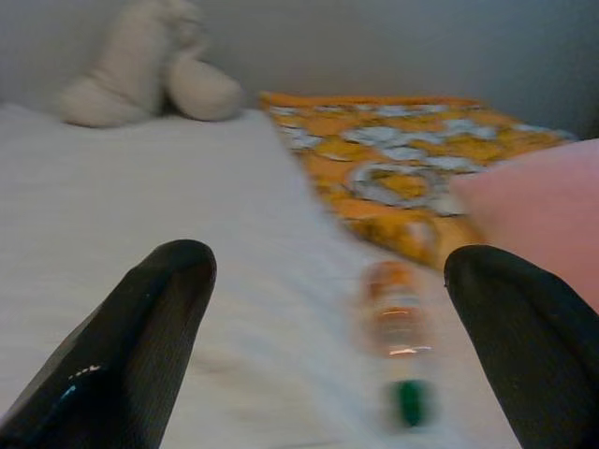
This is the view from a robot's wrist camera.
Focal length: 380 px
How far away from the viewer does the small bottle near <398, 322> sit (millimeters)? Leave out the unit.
352

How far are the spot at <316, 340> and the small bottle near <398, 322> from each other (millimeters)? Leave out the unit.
80

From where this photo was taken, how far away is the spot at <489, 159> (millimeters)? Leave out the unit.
828

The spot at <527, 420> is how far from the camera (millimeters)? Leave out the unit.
72

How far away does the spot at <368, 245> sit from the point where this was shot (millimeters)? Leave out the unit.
526

